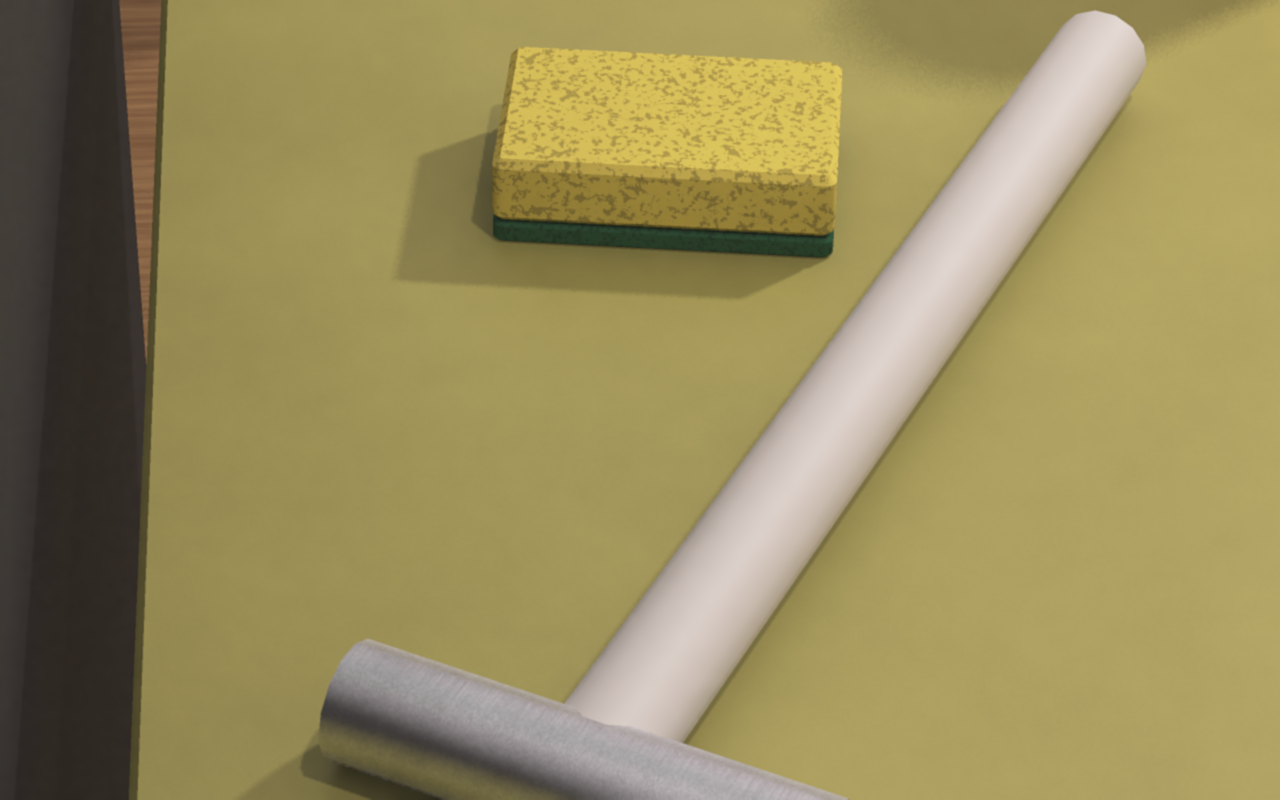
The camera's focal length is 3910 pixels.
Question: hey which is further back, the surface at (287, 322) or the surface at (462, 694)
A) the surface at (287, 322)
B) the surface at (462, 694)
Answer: A) the surface at (287, 322)

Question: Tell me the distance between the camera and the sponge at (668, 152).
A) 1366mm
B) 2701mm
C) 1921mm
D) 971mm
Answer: D) 971mm

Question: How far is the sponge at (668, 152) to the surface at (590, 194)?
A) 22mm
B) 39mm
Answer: A) 22mm

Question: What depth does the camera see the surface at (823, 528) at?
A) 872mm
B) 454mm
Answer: A) 872mm

